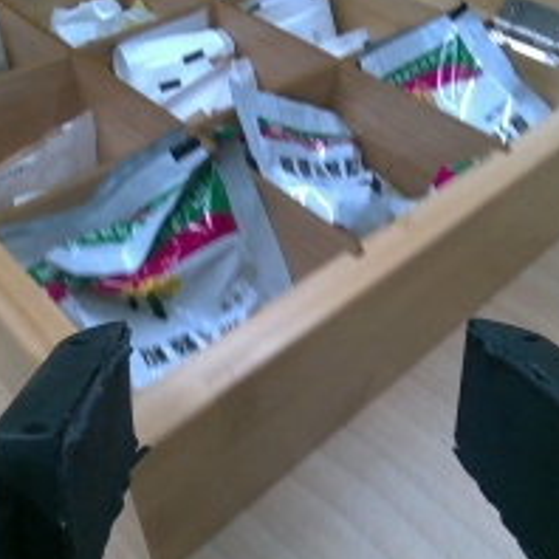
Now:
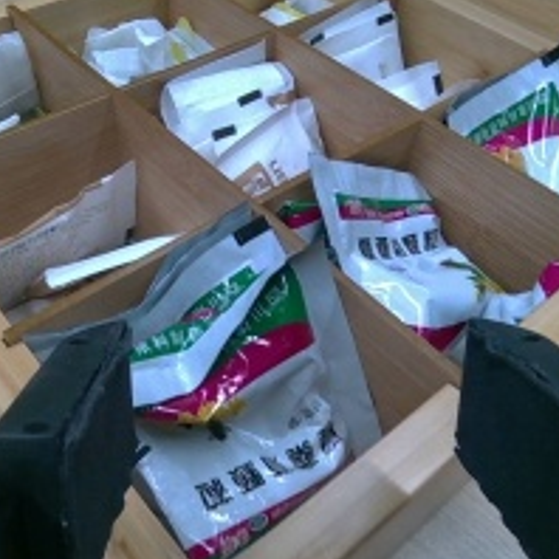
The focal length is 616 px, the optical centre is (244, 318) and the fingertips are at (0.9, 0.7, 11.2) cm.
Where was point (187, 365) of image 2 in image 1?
[130, 251]
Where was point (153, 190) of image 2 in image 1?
[110, 137]
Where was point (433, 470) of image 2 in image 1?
[332, 309]
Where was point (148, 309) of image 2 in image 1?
[95, 207]
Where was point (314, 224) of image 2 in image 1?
[239, 142]
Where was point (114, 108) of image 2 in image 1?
[73, 65]
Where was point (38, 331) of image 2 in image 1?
[4, 225]
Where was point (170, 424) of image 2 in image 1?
[115, 297]
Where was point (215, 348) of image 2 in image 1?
[152, 234]
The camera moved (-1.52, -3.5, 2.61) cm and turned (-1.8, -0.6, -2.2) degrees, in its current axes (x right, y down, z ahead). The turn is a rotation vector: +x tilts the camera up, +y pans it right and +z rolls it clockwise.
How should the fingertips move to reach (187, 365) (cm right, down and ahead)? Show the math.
In image 1: (130, 251)
Lens distortion: small
With the camera's turn undone = (130, 251) rotated by (1.8, 0.6, 2.2) degrees = (139, 227)
Shift in y = 227 − 365 = -138 px
Pixels from centre = 227 − 318 = -91 px
Depth = (focal length × move down − pixels from centre × move ahead) ÷ shift = (616 × (-3.5) − (-91) × 2.61) ÷ (-138) = (-2156 − (-237.51)) ÷ (-138) = -1918.49 ÷ (-138) = 13.9 cm
Right of the camera = (x − centre x) × depth ÷ focal length = (187 − 244) × 13.9 ÷ 616 = -1.3 cm
Down from the camera = (y − centre y) × depth ÷ focal length = (365 − 318) × 13.9 ÷ 616 = 1.1 cm
From the fingertips = (right, down, depth) − fingertips = (-1.3, 1.1, 13.9) − (0.9, 0.7, 11.2) = (-2.2, 0.4, 2.7) cm
Between the fingers? no
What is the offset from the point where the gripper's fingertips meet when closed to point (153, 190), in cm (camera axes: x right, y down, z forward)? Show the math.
In image 1: (110, 137)
Lens distortion: small
With the camera's turn undone = (110, 137) rotated by (1.8, 0.6, 2.2) degrees = (123, 111)
Shift in y = 111 − 190 = -79 px
Pixels from centre = 111 − 318 = -207 px
Depth = (focal length × move down − pixels from centre × move ahead) ÷ shift = (616 × (-3.5) − (-207) × 2.61) ÷ (-79) = (-2156 − (-540.27)) ÷ (-79) = -1615.73 ÷ (-79) = 20.5 cm
Right of the camera = (x − centre x) × depth ÷ focal length = (153 − 244) × 20.5 ÷ 616 = -3.0 cm
Down from the camera = (y − centre y) × depth ÷ focal length = (190 − 318) × 20.5 ÷ 616 = -4.3 cm
From the fingertips = (right, down, depth) − fingertips = (-3.0, -4.3, 20.5) − (0.9, 0.7, 11.2) = (-3.9, -5.0, 9.3) cm
Between the fingers? no
